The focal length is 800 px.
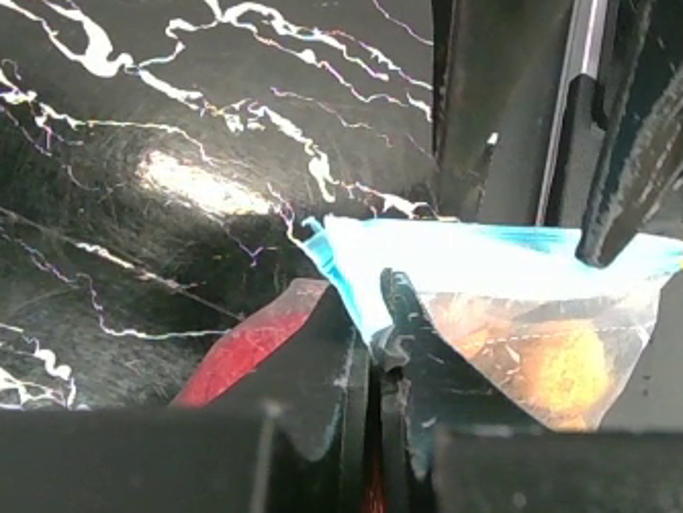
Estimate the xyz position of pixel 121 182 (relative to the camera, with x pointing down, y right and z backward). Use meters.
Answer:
(-0.028, -0.083, -0.305)

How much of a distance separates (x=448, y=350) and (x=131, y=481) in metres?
0.075

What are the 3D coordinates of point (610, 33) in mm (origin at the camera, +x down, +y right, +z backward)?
(-130, 157, -448)

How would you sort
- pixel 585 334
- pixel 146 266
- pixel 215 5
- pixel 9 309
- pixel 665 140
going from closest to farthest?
pixel 665 140
pixel 585 334
pixel 9 309
pixel 146 266
pixel 215 5

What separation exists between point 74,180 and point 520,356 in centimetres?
18.4

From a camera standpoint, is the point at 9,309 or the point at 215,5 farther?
the point at 215,5

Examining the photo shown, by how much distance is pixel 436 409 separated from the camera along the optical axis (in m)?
0.086

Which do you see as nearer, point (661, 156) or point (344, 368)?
point (344, 368)

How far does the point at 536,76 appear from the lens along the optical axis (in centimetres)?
42.2

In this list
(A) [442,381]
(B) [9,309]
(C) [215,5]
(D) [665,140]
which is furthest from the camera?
(C) [215,5]

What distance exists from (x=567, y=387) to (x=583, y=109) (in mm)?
253

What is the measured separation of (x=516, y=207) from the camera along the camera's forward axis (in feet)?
1.260

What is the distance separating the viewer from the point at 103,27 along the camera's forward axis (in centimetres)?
32.3

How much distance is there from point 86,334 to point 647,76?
0.208 m

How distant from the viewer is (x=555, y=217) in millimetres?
392

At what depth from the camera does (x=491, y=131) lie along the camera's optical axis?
21.3 cm

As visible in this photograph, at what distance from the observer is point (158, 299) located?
0.297 meters

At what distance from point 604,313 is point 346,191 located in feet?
0.537

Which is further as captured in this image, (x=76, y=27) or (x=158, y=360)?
(x=76, y=27)

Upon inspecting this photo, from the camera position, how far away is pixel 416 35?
39.2 centimetres

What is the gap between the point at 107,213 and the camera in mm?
299

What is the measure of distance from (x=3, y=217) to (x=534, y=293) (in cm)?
19.4

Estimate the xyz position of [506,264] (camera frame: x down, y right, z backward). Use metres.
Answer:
(0.002, 0.036, -0.175)
